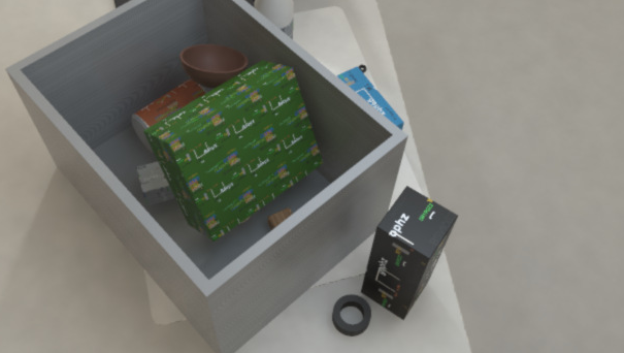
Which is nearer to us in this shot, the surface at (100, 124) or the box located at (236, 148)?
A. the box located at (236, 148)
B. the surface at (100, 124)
A
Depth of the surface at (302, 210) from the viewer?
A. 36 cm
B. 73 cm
B
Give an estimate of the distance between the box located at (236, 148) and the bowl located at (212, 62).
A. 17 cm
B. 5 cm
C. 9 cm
A
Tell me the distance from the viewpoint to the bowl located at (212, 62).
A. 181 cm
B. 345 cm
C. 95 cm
C
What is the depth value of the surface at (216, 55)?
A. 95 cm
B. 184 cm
A
